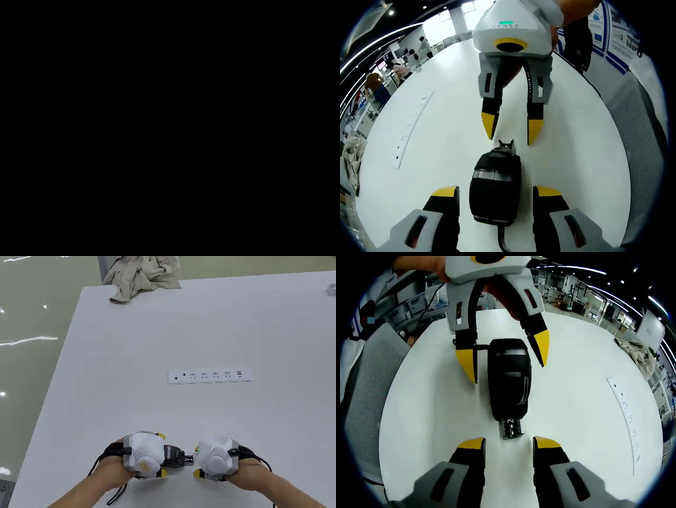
Between the surface at 421,349 and the tape measure located at 508,376, the one lying at greater depth is the surface at 421,349.
The camera is separated from the surface at 447,460 by 11 cm.
The surface at 590,434 and the surface at 596,366 differ in depth, and the closer of them is the surface at 590,434.
As the crow flies, the surface at 564,414 to the surface at 596,366 is 20 cm.
As far as I can tell, the surface at 602,354 is 28 cm from the camera.
